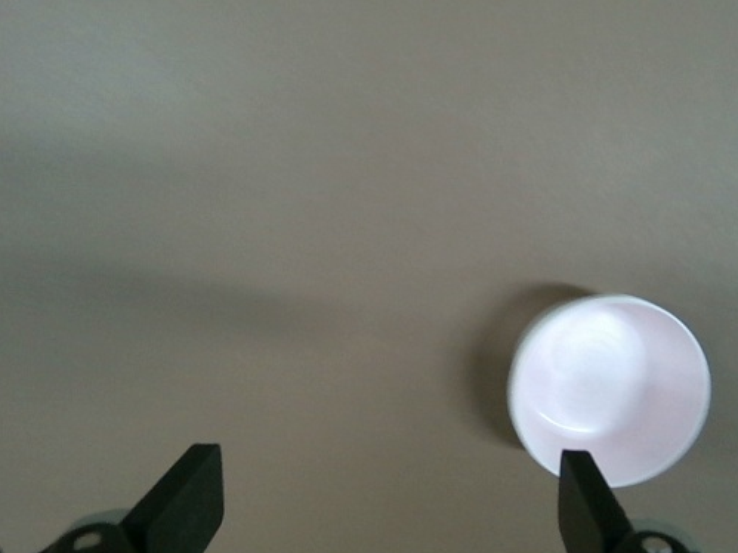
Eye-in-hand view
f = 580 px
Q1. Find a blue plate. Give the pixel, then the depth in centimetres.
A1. I can't tell, because I don't see any blue plate.

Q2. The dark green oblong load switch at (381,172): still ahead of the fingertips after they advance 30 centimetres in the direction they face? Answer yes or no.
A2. No dark green oblong load switch in view, so I can't say.

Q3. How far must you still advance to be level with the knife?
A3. This photo doesn't show any knife.

